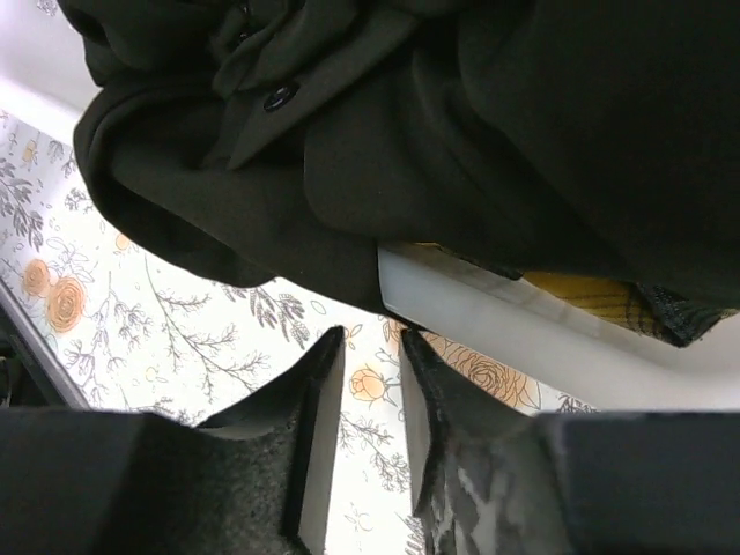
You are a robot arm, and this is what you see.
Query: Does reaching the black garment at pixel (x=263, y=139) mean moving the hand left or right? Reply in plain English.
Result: Left, no doubt.
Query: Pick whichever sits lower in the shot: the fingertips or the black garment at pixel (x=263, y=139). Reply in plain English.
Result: In the shot, the fingertips appear lower than the black garment at pixel (x=263, y=139).
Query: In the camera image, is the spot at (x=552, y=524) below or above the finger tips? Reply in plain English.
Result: In the camera image, the spot at (x=552, y=524) is below the finger tips.
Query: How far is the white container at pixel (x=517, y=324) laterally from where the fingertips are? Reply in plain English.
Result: About 3.8 cm to the right.
